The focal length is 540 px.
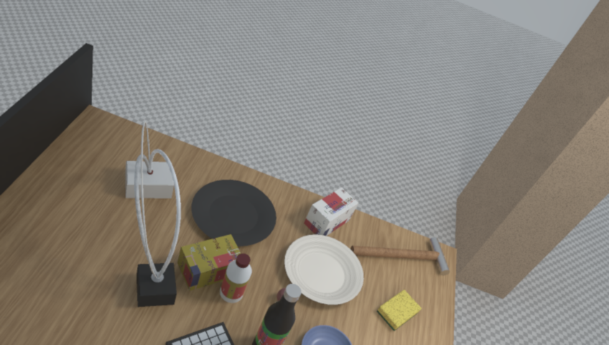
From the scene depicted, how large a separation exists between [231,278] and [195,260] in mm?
96

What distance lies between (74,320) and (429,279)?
87.7 centimetres

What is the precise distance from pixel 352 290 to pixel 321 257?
0.119m

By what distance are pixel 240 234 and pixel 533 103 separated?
186.6 cm

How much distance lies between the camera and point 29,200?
49.85 inches

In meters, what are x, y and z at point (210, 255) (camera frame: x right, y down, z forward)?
(-0.212, 0.187, 1.225)

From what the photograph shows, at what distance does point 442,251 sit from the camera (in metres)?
1.539

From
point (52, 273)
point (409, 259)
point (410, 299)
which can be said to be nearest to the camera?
point (52, 273)

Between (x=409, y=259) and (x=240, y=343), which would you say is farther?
(x=409, y=259)

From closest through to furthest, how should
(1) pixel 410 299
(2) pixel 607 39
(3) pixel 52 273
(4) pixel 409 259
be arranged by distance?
(3) pixel 52 273 → (1) pixel 410 299 → (4) pixel 409 259 → (2) pixel 607 39

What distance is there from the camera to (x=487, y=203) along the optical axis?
106.88 inches

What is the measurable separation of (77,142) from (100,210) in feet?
0.790

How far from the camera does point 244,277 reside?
117.1cm

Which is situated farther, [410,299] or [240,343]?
[410,299]

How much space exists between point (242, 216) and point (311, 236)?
18.6cm

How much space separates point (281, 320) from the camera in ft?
3.463

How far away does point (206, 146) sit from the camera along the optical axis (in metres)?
2.935

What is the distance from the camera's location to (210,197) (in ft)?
4.663

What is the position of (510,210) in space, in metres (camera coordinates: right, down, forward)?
(0.919, 0.168, 2.421)

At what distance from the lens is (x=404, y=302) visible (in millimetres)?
1343

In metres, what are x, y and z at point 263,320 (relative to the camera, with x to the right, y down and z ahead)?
(-0.082, 0.298, 1.093)

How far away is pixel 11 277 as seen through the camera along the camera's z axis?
112.4cm
